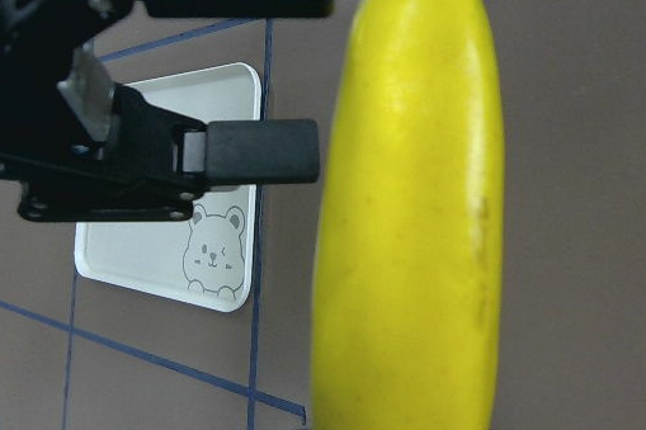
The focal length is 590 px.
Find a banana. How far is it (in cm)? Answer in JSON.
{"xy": [408, 269], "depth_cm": 11.7}
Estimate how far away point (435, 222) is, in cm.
11.8
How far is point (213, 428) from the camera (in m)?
0.623
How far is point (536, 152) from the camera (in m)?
0.422
